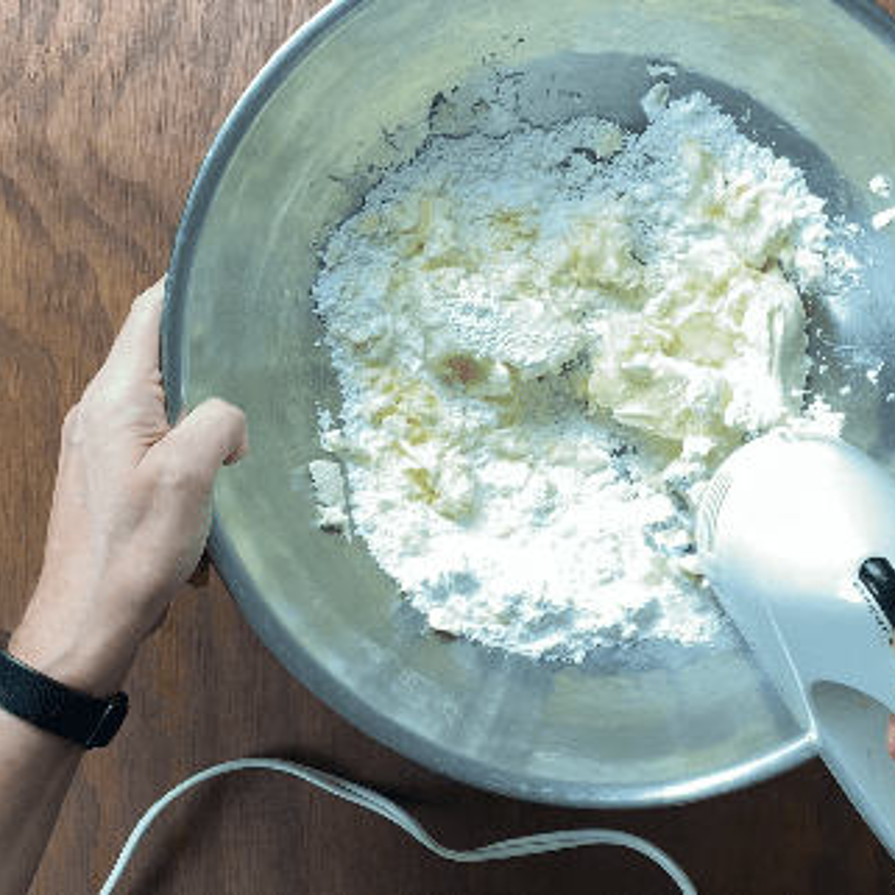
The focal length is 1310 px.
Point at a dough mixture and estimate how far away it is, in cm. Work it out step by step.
Pixel: (567, 369)
Opposite edges: (427, 620), (712, 107)
Size in the image = √((712 - 427)² + (620 - 107)²) = 587 px
Real size ≈ 25.7 cm
Distance = focal length × real size / size in the image = 1310 × 25.7 / 587 = 57.4 cm
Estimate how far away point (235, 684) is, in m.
0.586
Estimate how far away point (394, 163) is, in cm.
56.6
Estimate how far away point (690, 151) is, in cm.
57.6
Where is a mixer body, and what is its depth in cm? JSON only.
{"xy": [837, 614], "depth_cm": 45.7}
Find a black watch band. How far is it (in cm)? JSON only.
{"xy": [40, 695], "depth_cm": 52.1}
